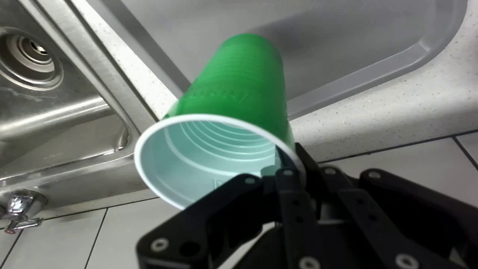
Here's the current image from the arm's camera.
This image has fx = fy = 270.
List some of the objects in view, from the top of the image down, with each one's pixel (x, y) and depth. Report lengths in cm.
- gray tray: [331, 51], 30.4 cm
- stainless steel sink: [71, 122], 50.2 cm
- chrome faucet: [23, 204], 47.6 cm

